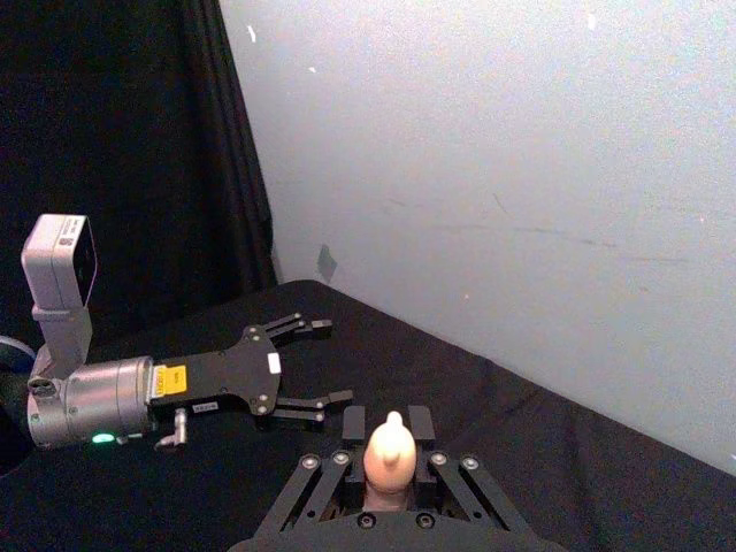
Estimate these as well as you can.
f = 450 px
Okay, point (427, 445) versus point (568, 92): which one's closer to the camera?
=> Point (427, 445).
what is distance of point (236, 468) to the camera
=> 17.3 in.
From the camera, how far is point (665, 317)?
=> 15.0 in.
